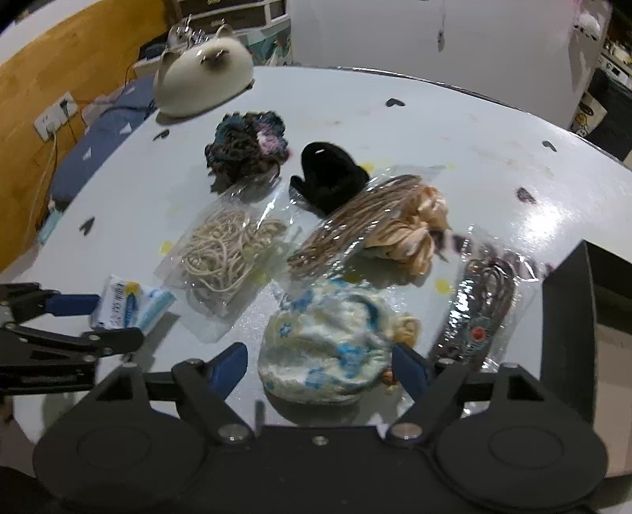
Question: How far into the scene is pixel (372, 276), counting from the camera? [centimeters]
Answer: around 23.2 centimeters

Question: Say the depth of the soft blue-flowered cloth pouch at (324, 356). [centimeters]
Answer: around 14.6 centimeters

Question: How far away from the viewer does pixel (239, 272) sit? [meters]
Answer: around 0.211 meters

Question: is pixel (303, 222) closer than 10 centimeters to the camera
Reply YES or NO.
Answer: NO

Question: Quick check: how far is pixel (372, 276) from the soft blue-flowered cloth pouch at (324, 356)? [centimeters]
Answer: around 10.3 centimeters

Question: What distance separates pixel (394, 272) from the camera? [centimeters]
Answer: around 23.3 centimeters

